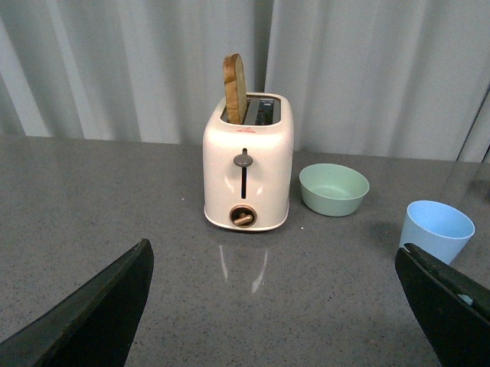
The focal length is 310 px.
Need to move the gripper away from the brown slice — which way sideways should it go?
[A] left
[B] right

B

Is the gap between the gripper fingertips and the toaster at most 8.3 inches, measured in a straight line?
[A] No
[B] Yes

A

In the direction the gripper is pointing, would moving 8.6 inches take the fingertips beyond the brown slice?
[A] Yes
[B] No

B

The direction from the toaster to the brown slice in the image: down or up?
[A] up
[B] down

A

